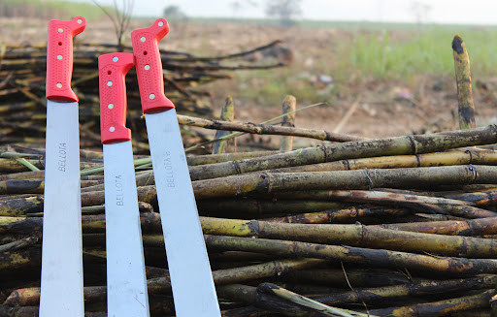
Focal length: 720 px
Question: Measure longest side of the red plastic grip seen at <150, 66>. (Unit: metres)
Answer: 0.14

Question: Which is farther away in this picture, the sugarcane stalk seen at <164, 282> or the dry cane stalk seen at <265, 128>?
Answer: dry cane stalk

Question: If I'm looking through this camera, how far away is the red plastic grip seen at <150, 66> in metres?
Answer: 1.20

Question: How wide is the sugarcane stalk seen at <164, 282>, so I know how far to open the claw in metres?
Answer: 0.03

Question: How broad is the red plastic grip seen at <150, 66> in metres?
Answer: 0.04

Question: Width of the dry cane stalk seen at <265, 128> please. (Unit: metres)
Answer: 0.02

